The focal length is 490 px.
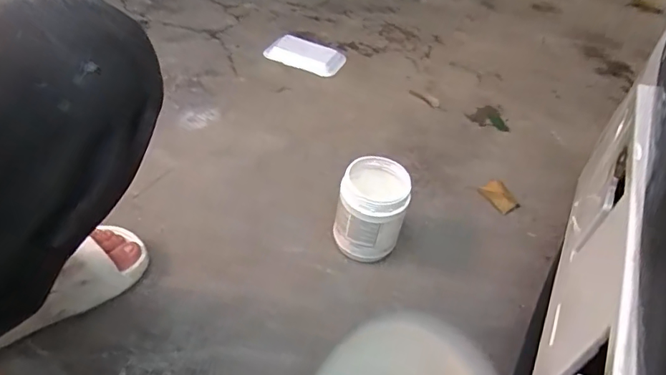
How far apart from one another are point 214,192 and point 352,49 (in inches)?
20.55

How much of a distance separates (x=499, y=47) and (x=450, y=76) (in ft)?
0.950

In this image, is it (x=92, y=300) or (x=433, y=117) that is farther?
(x=433, y=117)

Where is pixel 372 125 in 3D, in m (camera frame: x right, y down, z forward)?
(0.075, -0.119, 0.938)

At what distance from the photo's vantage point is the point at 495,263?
2.542 feet

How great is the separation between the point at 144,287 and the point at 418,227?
423 millimetres

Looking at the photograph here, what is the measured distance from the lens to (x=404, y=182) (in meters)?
0.703

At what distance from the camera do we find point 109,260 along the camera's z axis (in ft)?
2.050

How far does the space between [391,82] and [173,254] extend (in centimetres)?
59.9

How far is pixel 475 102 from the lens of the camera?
1083 millimetres

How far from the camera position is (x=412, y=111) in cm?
99.2

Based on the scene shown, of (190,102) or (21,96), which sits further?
(190,102)

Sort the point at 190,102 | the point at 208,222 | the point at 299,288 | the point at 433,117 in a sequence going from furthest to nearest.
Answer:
the point at 433,117, the point at 190,102, the point at 208,222, the point at 299,288

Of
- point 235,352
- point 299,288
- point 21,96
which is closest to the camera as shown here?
point 21,96

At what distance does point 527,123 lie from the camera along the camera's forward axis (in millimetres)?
1081

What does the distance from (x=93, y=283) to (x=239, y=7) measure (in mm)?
765

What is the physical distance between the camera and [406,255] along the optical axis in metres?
0.760

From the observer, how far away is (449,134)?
100.4cm

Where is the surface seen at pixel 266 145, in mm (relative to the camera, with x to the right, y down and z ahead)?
(-120, -76, 891)

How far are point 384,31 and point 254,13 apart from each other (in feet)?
1.068

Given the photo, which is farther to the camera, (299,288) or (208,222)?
(208,222)

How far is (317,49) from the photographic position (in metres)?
1.059

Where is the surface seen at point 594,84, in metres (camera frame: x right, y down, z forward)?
(0.591, -0.232, 1.105)
